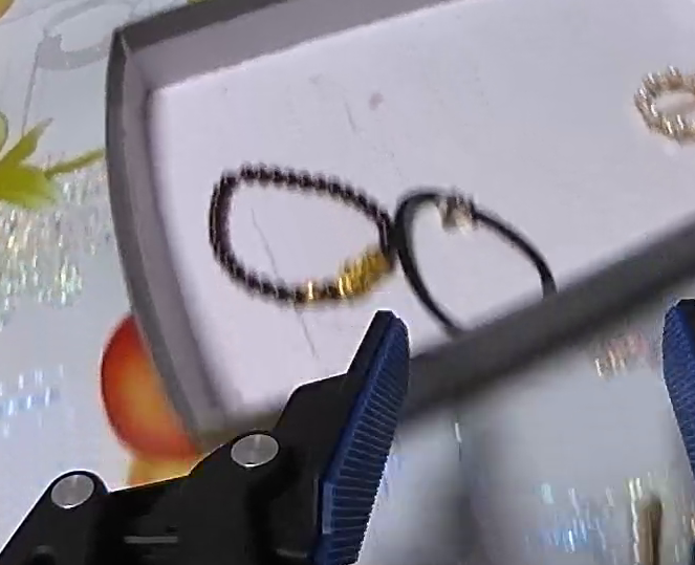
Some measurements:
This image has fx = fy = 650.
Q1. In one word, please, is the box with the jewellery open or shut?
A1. Open

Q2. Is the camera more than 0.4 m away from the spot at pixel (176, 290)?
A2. no

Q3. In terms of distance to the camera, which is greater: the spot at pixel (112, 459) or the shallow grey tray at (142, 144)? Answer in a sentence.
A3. Looking at the spot at pixel (112, 459) and the shallow grey tray at (142, 144), the one further back is the shallow grey tray at (142, 144).

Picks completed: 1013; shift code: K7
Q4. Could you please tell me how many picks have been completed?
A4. 1013 picks

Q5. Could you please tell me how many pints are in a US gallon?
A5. 8 US pints

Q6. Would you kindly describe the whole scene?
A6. A shallow box with a pale inside and grey edges holds a few pieces of jewellery, including a dark beaded loop with gold-coloured parts and a plain black loop. It rests on a shiny, patterned surface with colourful printed shapes. Black and blue gripper jaws reach in from the lower part of the view.

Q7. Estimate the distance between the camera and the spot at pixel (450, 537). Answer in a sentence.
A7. Seen from the camera, the spot at pixel (450, 537) lies at a depth of 0.153 m.

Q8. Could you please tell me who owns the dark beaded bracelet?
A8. I can't tell from the photo.

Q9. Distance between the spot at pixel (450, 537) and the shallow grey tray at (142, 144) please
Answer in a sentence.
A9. The segment joining the spot at pixel (450, 537) and the shallow grey tray at (142, 144) has a length of 0.182 m.

